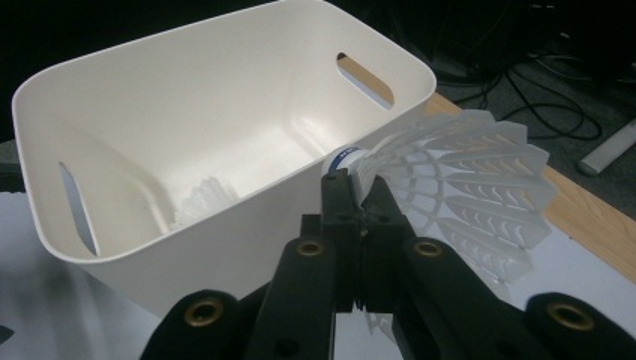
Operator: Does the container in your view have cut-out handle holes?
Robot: Yes, it does.
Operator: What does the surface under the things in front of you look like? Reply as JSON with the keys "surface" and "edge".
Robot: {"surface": "pale, whitish covering", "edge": "light wood"}
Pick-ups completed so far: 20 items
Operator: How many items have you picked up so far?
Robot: 20 items
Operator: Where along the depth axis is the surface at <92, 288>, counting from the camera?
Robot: 28.2 centimeters or so.
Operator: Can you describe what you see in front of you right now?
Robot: A black gripper is at a white shuttlecock beside a white plastic bin with rounded corners. Another white shuttlecock is partly visible inside the bin. The bin is on a pale surface with a light wooden edge, and dark cables are visible in the background.
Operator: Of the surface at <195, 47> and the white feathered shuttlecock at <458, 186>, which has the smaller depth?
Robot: The white feathered shuttlecock at <458, 186> is nearer the lens.
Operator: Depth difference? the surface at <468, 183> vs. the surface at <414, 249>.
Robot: It's 9.2 centimeters deeper.
